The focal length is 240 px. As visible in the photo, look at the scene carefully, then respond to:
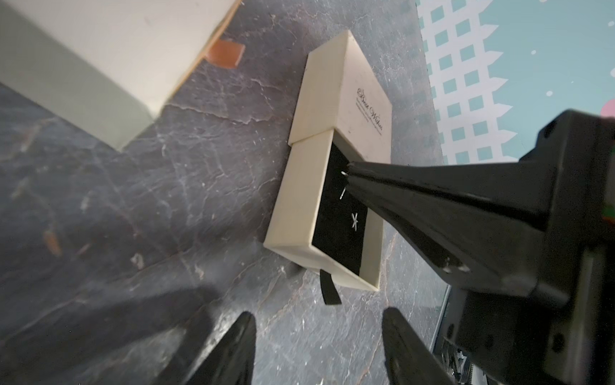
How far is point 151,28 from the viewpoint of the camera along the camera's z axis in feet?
0.21

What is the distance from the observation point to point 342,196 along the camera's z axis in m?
0.15

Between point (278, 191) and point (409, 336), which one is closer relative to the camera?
point (409, 336)

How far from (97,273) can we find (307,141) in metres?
0.10

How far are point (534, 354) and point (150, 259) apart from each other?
0.474 feet

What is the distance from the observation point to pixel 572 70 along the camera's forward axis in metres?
0.48

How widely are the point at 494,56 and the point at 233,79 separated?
0.69 meters

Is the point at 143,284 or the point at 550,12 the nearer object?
the point at 143,284

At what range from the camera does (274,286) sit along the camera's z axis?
128 mm

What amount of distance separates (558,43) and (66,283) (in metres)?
0.80

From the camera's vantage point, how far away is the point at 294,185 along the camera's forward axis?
0.13 m

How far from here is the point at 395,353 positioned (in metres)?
0.08

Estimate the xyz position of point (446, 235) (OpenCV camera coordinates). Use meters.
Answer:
(0.056, 0.016, 0.095)

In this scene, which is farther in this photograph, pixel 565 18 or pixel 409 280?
pixel 565 18

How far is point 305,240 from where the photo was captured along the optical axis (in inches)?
4.35

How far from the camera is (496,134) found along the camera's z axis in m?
0.57

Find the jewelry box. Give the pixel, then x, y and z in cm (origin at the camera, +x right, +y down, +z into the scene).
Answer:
(365, 91), at (4.1, -6.7, 16.6)

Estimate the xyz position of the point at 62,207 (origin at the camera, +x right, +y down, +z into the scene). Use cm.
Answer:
(-7.0, 0.4, 7.3)
